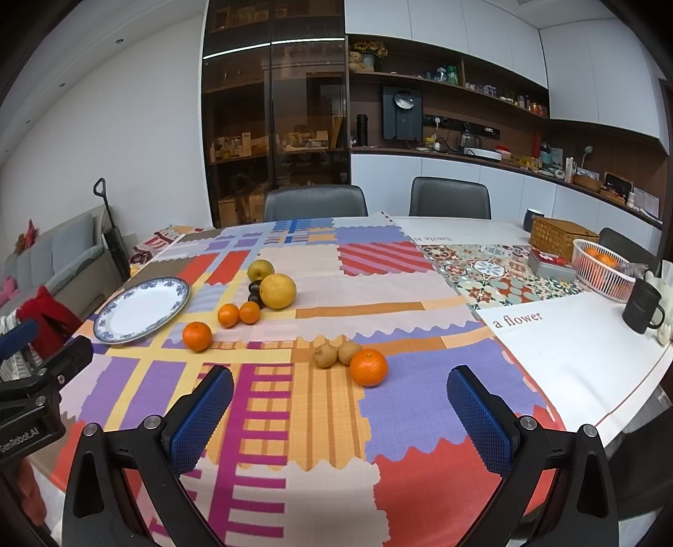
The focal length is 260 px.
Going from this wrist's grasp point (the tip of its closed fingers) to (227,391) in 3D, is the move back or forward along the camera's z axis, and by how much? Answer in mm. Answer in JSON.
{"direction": "back", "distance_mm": 34}

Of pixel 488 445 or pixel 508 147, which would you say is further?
pixel 508 147

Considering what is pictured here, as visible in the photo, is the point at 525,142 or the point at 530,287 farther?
the point at 525,142

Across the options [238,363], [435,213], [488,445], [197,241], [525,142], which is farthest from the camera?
[525,142]

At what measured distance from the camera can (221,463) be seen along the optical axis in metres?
0.173

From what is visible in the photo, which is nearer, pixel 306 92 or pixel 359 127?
pixel 306 92

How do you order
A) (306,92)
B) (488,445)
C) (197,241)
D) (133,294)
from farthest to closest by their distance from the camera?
(306,92), (197,241), (133,294), (488,445)

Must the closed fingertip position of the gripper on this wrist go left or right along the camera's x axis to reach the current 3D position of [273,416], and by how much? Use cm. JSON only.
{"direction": "left", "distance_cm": 6.6}

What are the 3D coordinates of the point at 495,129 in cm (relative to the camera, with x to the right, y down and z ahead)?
(116.7, -121.2, 142.4)

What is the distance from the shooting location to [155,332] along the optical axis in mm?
325

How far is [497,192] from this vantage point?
1.301 meters

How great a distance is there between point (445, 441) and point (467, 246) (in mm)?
545

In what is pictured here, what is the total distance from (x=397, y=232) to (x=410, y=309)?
1.204ft

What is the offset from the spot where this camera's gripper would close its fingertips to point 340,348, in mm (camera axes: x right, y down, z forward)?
(-1, 27, 150)

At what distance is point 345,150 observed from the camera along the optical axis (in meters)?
1.262

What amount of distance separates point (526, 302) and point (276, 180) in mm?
1322

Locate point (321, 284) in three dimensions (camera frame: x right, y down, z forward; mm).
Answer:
(-34, -10, 447)

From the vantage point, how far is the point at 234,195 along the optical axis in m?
1.424

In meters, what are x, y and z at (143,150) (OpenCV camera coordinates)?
(-1.475, -1.041, 1.303)

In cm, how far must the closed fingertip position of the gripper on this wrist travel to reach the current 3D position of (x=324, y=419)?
12.6

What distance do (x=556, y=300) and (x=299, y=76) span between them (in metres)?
1.504

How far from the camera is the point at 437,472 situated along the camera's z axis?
0.163m

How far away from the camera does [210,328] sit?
30.7 centimetres

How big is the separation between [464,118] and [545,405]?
6.392ft

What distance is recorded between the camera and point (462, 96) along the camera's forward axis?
4.317ft

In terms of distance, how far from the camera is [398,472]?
0.549 ft

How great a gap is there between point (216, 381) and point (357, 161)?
130.8 cm
